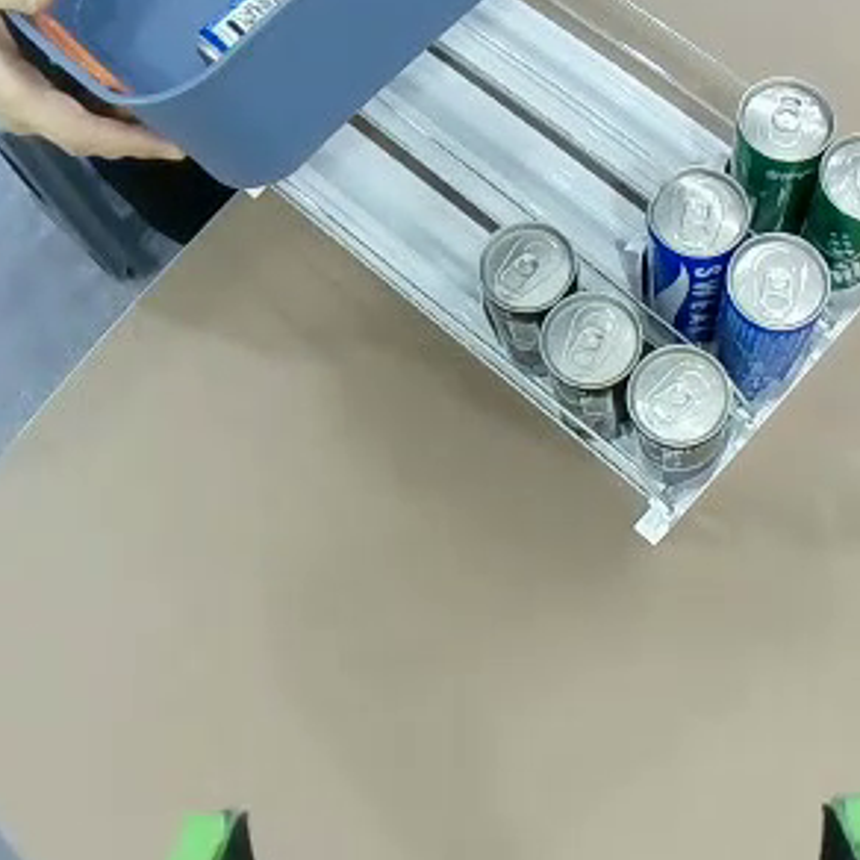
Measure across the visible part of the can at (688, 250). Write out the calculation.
Actual span ≈ 4.1 cm
Edges: (648, 237), (727, 263)
Span in the image = √((727 − 648)² + (263 − 237)²) = 83 px
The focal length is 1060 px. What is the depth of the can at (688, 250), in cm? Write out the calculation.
Distance = focal length × actual span / span in the image = 1060 × 4.1 / 83 = 52.4 cm
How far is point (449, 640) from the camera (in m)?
0.629
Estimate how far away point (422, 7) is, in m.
0.462
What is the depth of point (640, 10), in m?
0.695
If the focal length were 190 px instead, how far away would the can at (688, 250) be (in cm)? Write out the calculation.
Distance = focal length × actual span / span in the image = 190 × 4.1 / 83 = 9.4 cm
